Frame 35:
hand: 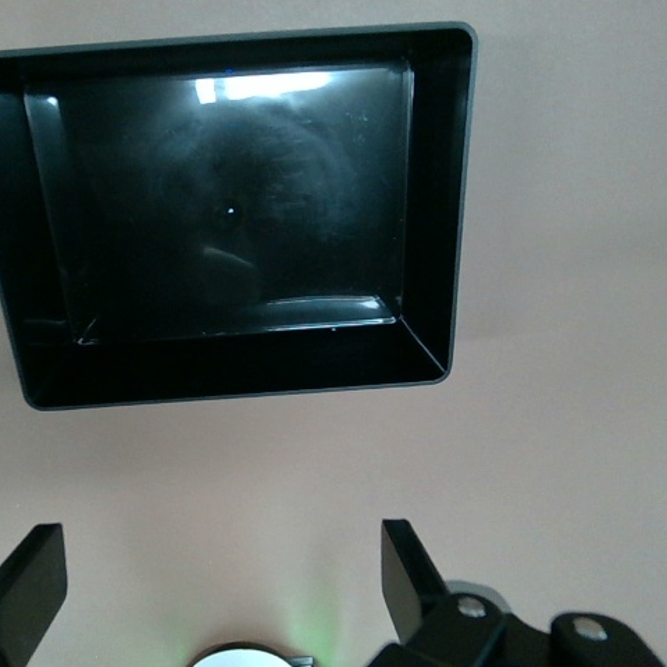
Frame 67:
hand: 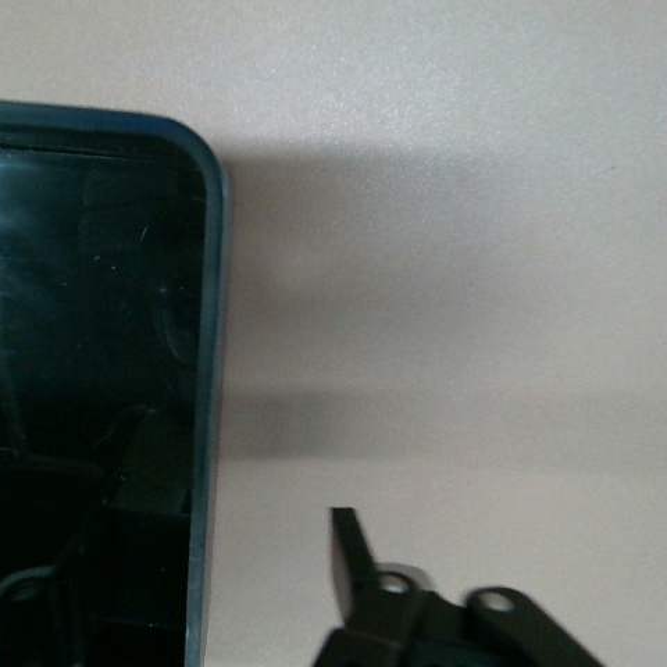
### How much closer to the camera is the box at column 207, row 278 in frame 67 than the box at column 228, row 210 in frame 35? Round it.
34 cm

